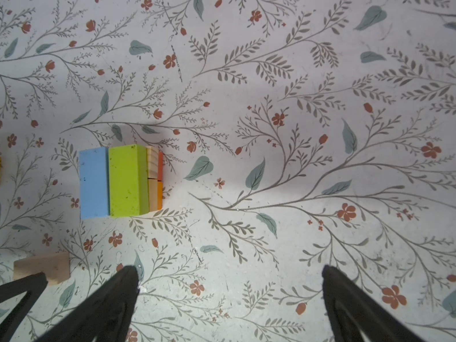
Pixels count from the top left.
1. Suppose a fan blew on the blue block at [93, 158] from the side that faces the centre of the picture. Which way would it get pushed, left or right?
left
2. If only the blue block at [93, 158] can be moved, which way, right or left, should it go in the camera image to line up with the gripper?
right
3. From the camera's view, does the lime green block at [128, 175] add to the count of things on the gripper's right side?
no
